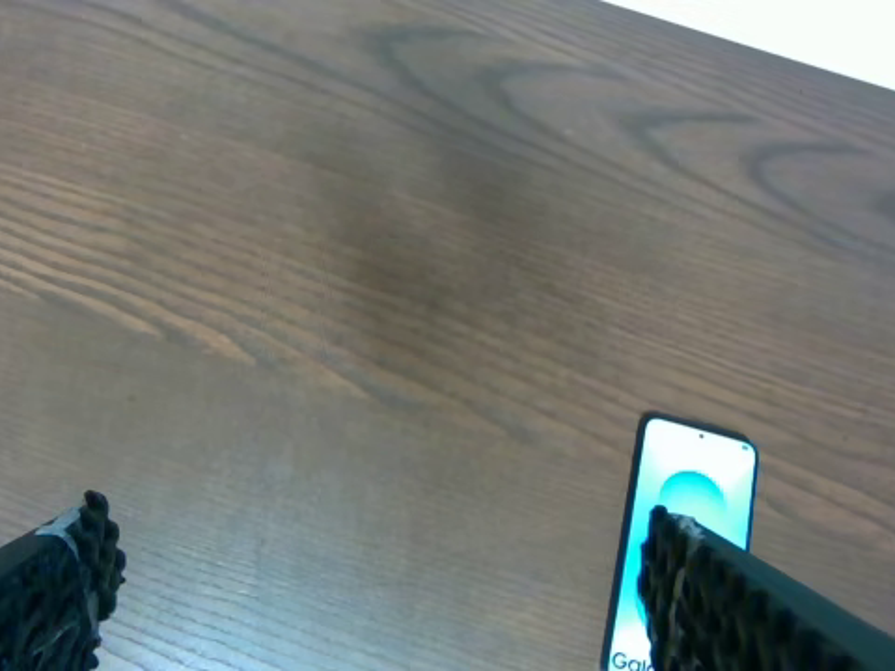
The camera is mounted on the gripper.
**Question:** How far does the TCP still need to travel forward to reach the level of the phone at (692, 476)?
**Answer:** 22.5 cm

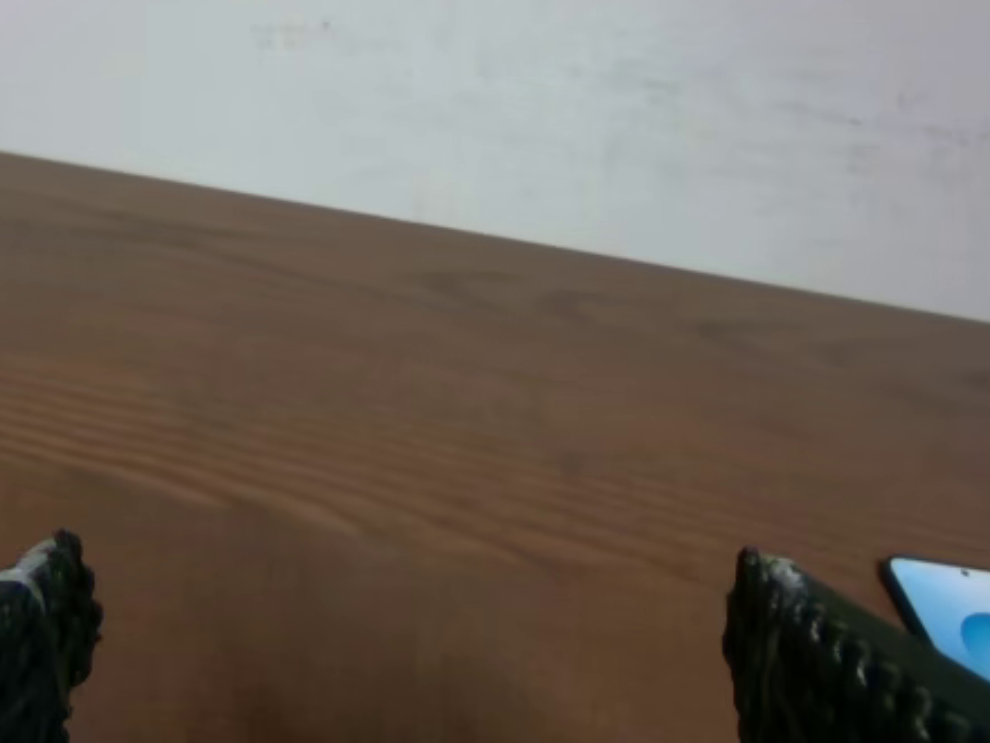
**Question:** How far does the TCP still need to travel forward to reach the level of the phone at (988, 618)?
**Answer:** 15.9 cm

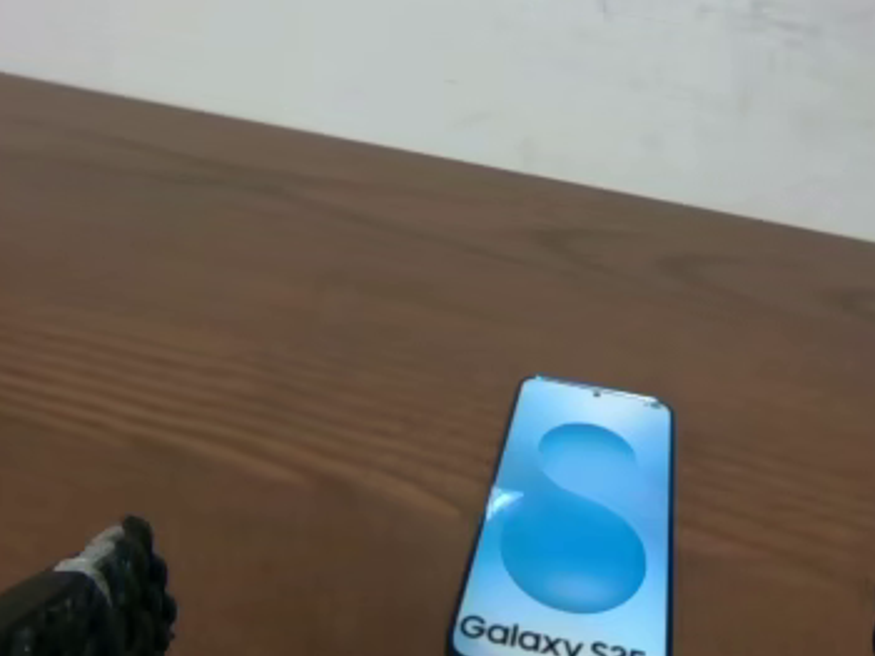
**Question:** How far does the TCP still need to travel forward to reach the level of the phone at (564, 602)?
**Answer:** 14.0 cm

